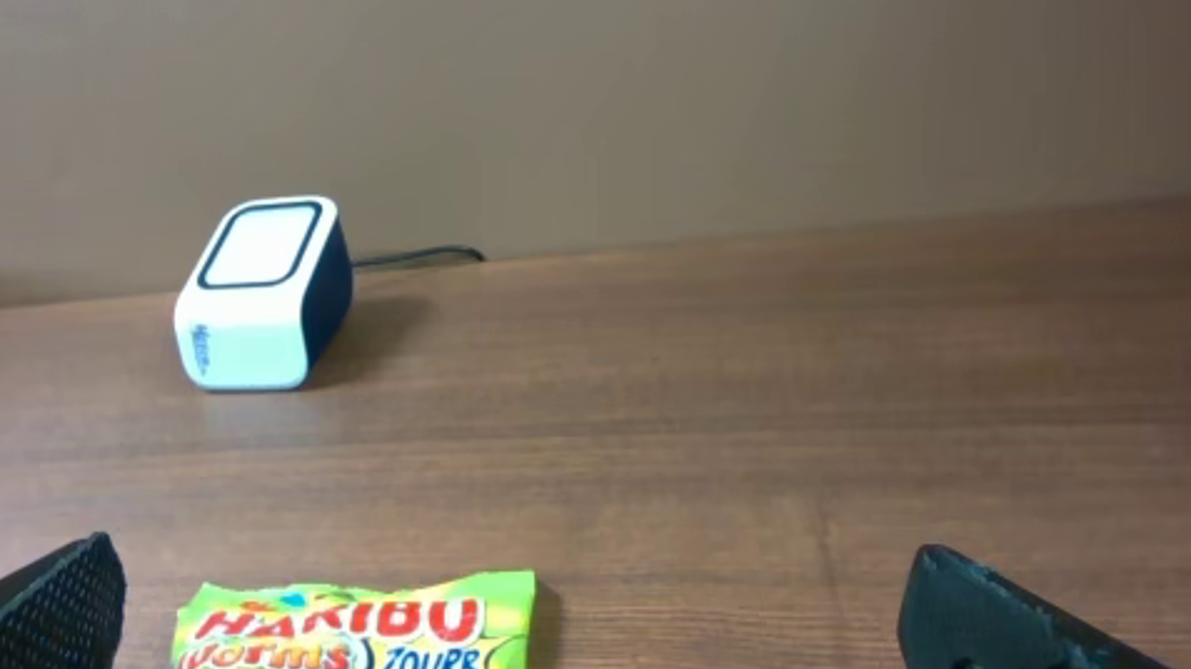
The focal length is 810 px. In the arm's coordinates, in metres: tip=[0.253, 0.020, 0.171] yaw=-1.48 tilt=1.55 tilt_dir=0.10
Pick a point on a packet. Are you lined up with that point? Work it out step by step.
Packet: pixel (305, 657)
Where the gripper would land, going straight down: below the picture
Offset right in the picture ≈ -0.094 m
Offset up in the picture ≈ 0.123 m
Picture right, in the arm's axes = (cos(yaw), sin(yaw)) = (cos(-1.48), sin(-1.48)) = (0.091, -0.996)
Picture up, in the arm's axes = (-sin(yaw), cos(yaw)) = (0.996, 0.091)
Move = offset right × picture right + offset up × picture up = -0.094 × (0.091, -0.996) + 0.123 × (0.996, 0.091) = (0.114, 0.105) m
Target = tip + move = (0.253, 0.020) + (0.114, 0.105) = (0.367, 0.125) m
Length of the move = √(0.114² + 0.105²) = 0.155 m
Lined up (within 0.02 m)? 0.155 ≥ 0.02, so no
